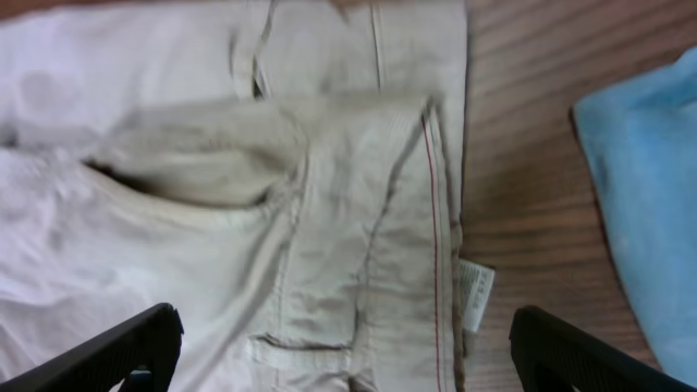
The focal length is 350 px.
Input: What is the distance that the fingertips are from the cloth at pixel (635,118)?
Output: 5.9 inches from the fingertips.
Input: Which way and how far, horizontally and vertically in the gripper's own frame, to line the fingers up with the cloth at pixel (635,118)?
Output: Move 4.8 inches to the right and 1.5 inches up.
